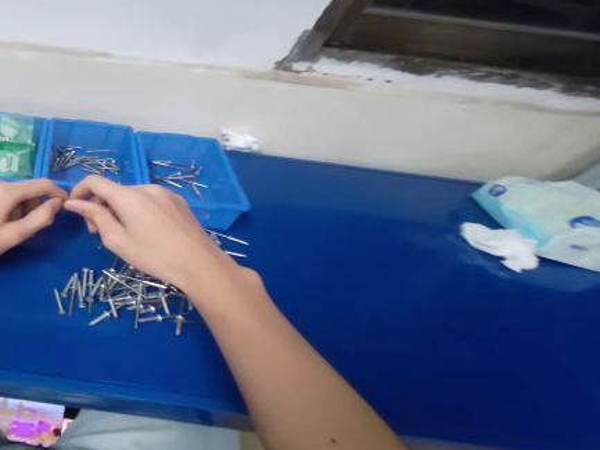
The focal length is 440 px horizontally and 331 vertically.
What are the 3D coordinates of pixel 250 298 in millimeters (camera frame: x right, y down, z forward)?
(-31, 67, 337)

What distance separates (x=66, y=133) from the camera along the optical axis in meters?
0.435

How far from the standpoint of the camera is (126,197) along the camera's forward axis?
30.9 centimetres

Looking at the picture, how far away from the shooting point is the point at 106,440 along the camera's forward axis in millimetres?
484

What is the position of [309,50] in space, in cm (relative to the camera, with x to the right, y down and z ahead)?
(1.9, -25.4, 53.7)

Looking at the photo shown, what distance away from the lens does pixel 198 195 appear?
48.1 centimetres

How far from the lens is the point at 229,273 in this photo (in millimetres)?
341

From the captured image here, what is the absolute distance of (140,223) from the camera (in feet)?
1.010

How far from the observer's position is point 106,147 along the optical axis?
0.474 meters

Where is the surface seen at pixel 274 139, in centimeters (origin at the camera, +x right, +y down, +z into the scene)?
(-2.2, -14.4, 62.5)

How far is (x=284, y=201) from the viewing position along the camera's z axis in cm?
64.3

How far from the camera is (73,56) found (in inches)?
16.74
